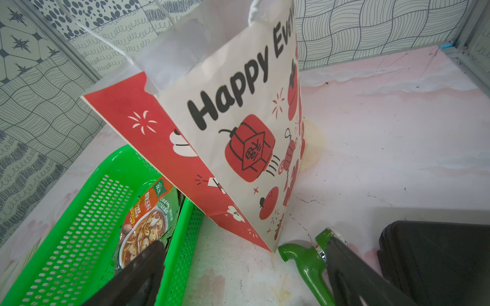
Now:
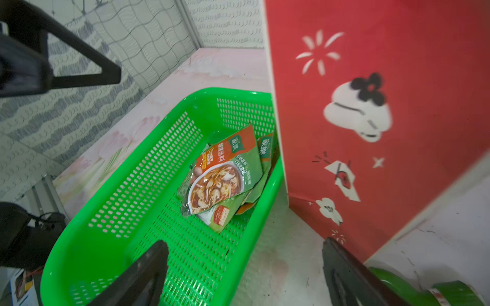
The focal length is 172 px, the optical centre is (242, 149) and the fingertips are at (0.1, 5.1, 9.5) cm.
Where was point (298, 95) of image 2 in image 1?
[152, 147]
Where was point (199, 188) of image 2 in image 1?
[130, 243]
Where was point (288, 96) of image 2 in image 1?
[147, 149]
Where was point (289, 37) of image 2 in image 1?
[120, 118]
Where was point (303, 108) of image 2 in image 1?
[162, 153]
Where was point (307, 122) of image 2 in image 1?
[172, 160]
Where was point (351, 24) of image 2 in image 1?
[147, 105]
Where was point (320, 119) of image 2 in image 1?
[177, 156]
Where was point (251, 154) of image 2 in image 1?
[172, 193]
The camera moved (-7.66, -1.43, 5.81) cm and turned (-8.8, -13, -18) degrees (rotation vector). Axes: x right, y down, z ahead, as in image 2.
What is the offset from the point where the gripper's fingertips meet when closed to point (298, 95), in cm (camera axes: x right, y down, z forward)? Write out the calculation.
Same point in image 1: (152, 147)
Lens distortion: small
Without the rotation = (152, 147) rotated by (8.8, 13, 18) degrees = (204, 102)
Shift in x = 204 - 298 = -94 px
Pixels from centre = 204 - 242 = -38 px
Depth = (focal length * move right - pixels from centre * move ahead) / shift = (172 * (-7.66) - (-38) * 5.81) / (-94) = (-1317.52 - (-220.78)) / (-94) = -1096.74 / (-94) = 11.7 cm
Right of the camera ≈ 3.8 cm
Down from the camera ≈ -3.4 cm
Offset = (right, down, depth) - fingertips = (3.8, -3.4, 11.7) - (0.1, 5.1, 9.5) = (3.7, -8.5, 2.2) cm
Between the fingers? no
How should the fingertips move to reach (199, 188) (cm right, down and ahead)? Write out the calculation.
Same point in image 1: (130, 243)
Lens distortion: small
Without the rotation = (130, 243) rotated by (8.8, 13, 18) degrees = (168, 176)
Shift in x = 168 - 199 = -31 px
Pixels from centre = 168 - 242 = -74 px
Depth = (focal length * move right - pixels from centre * move ahead) / shift = (172 * (-7.66) - (-74) * 5.81) / (-31) = (-1317.52 - (-429.94)) / (-31) = -887.58 / (-31) = 28.6 cm
Right of the camera ≈ -7.2 cm
Down from the camera ≈ 6.0 cm
Offset = (right, down, depth) - fingertips = (-7.2, 6.0, 28.6) - (0.1, 5.1, 9.5) = (-7.3, 0.9, 19.1) cm
Between the fingers? no
